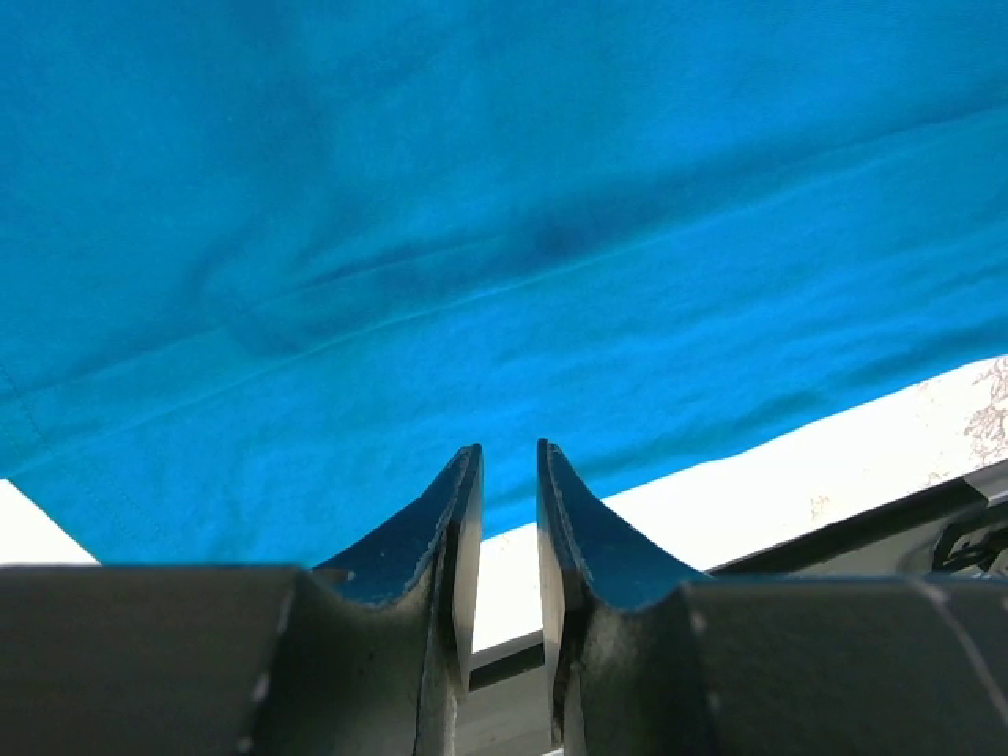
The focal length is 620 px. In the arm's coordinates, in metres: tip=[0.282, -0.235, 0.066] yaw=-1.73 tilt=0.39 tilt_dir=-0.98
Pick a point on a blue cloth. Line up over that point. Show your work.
Blue cloth: at (326, 244)
Going straight down, the gripper lands at: (457, 343)
Error right in the image ≈ -0.032 m
Error up in the image ≈ 0.038 m
Image right, in the arm's axes = (cos(yaw), sin(yaw)) = (cos(-1.73), sin(-1.73)) = (-0.159, -0.987)
Image up, in the arm's axes = (-sin(yaw), cos(yaw)) = (0.987, -0.159)
Move = error right * image right + error up * image up = -0.032 * (-0.159, -0.987) + 0.038 * (0.987, -0.159) = (0.043, 0.026) m
Goal = tip + move = (0.282, -0.235) + (0.043, 0.026) = (0.325, -0.209) m
Distance to move = sqrt(0.043^2 + 0.026^2) = 0.050 m
Lined up before the move (within 0.02 m)? 0.050 >= 0.02, so no
